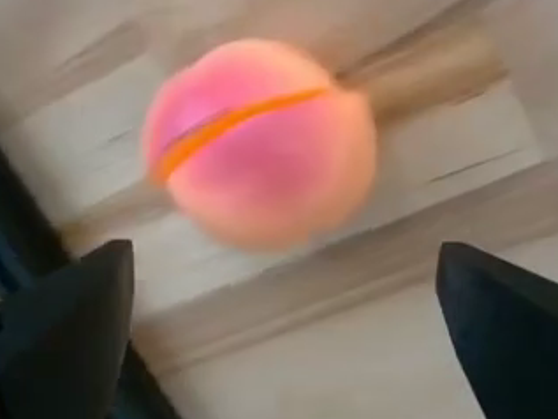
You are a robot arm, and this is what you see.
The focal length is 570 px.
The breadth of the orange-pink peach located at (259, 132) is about 5 centimetres.
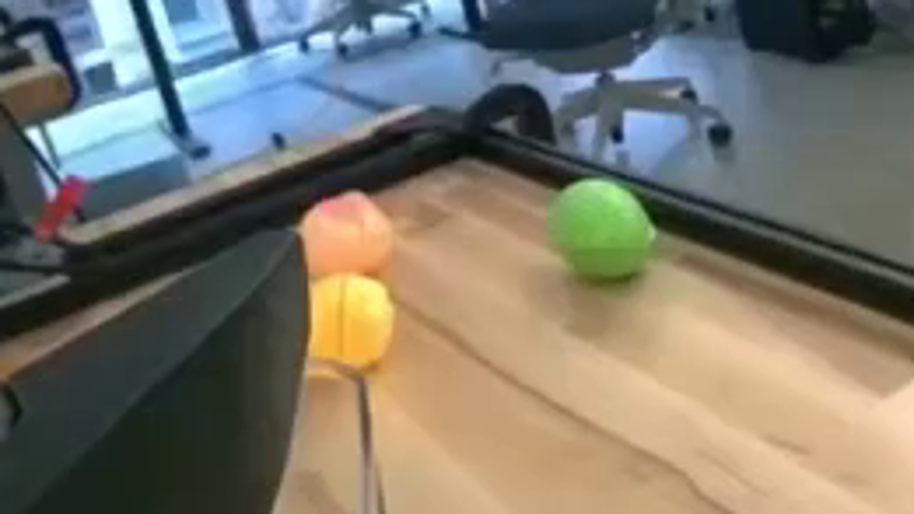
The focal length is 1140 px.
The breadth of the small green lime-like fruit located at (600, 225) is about 5 centimetres.
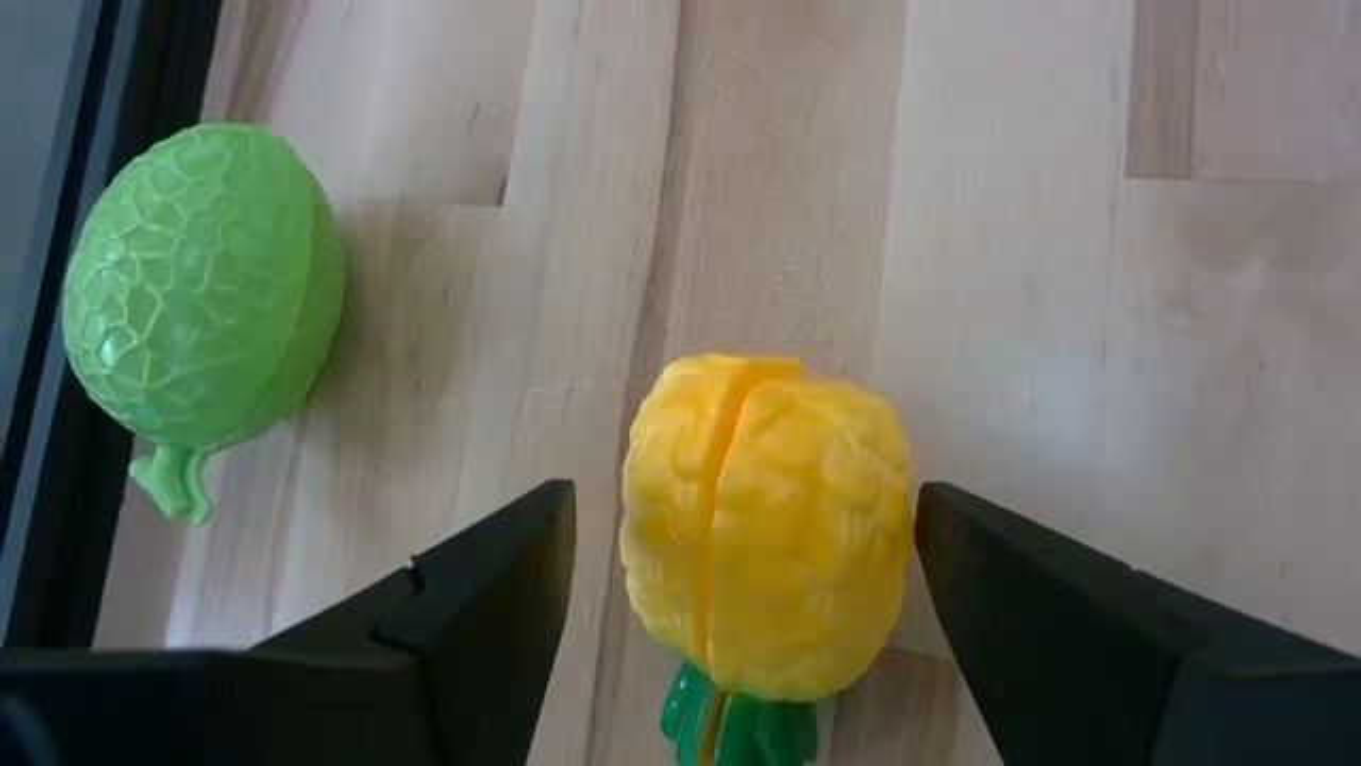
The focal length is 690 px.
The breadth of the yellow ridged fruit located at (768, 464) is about 4 centimetres.
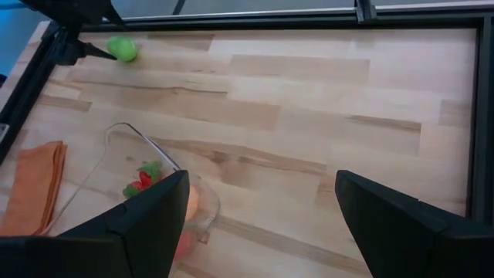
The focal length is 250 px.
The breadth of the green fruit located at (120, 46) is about 6 centimetres.
